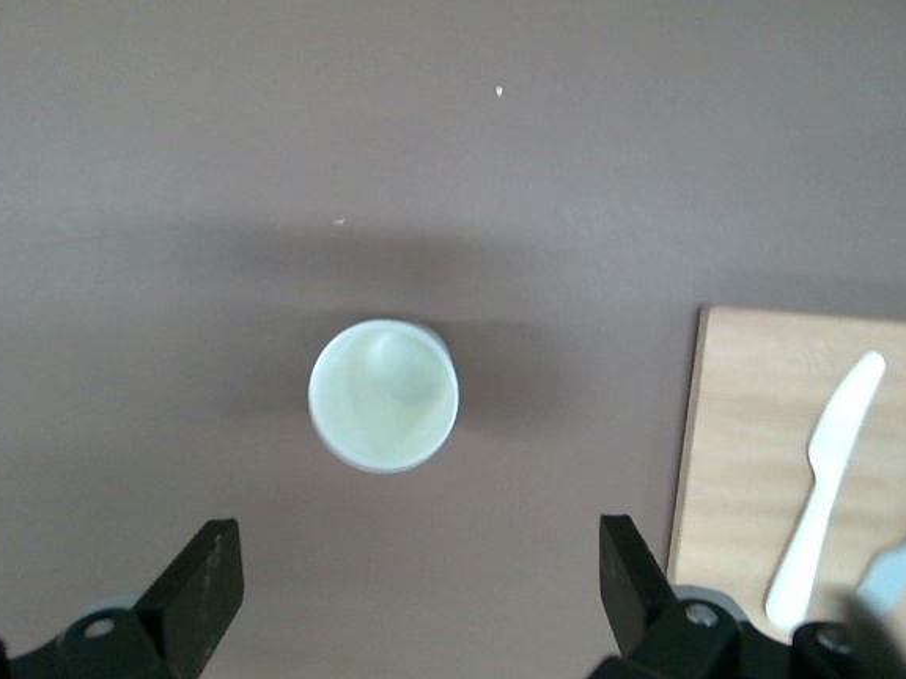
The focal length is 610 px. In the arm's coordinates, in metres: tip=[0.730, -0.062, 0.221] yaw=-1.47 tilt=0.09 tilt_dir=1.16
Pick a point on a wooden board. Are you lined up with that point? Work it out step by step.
Wooden board: pixel (768, 368)
Spot straight below the gripper: (467, 373)
Gap right in the image ≈ 0.178 m
Gap up in the image ≈ 0.005 m
Image right, in the arm's axes = (cos(yaw), sin(yaw)) = (cos(-1.47), sin(-1.47)) = (0.101, -0.995)
Image up, in the arm's axes = (-sin(yaw), cos(yaw)) = (0.995, 0.101)
Move = gap right * image right + gap up * image up = 0.178 * (0.101, -0.995) + 0.005 * (0.995, 0.101) = (0.023, -0.177) m
Target = tip + move = (0.730, -0.062) + (0.023, -0.177) = (0.753, -0.239) m
Distance to move = sqrt(0.023^2 + (-0.177)^2) = 0.178 m
Lined up (within 0.02 m)? 0.178 >= 0.02, so no
